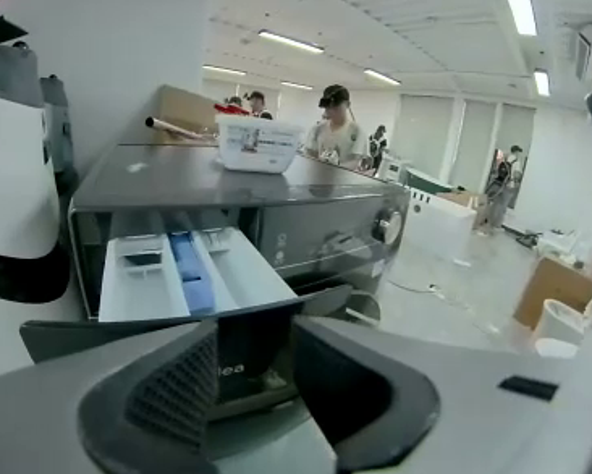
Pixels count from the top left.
Input: Estimate depth: point (444, 249). Measure in centimetres.
Output: 299.1
Input: Measure how far the drawer at (183, 270) and point (385, 274) are from each other. Measure in centimetres.
Output: 45.4
Input: Quick one: depth of point (130, 190)? Measure in centimetres.
Output: 24.4
Input: Could you estimate how far the drawer at (183, 270) is from the camera? Measure in centimetres.
Output: 23.3
